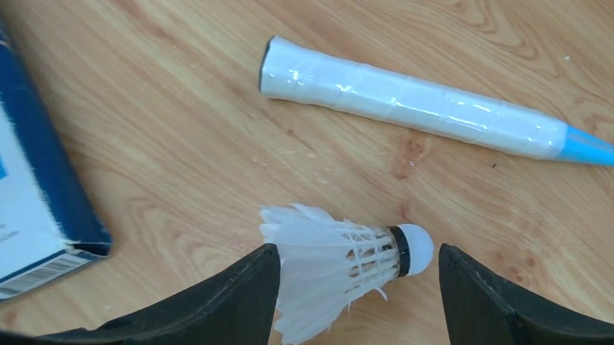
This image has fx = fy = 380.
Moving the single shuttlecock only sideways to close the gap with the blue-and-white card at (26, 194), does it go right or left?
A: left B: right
A
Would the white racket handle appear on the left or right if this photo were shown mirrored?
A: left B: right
A
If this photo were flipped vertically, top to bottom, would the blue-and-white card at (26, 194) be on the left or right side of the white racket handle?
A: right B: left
B
